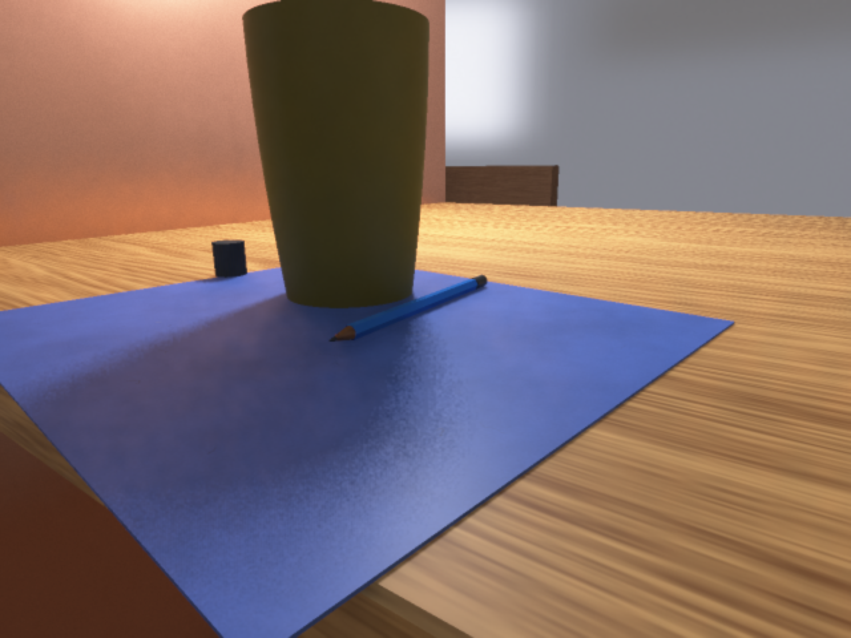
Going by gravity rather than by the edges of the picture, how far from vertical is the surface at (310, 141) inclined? about 4 degrees
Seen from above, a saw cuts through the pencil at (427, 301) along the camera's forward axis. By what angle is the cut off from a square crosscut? about 58 degrees
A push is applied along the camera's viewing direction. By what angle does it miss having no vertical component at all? about 16 degrees
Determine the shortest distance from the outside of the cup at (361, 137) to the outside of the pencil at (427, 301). about 1.9 centimetres
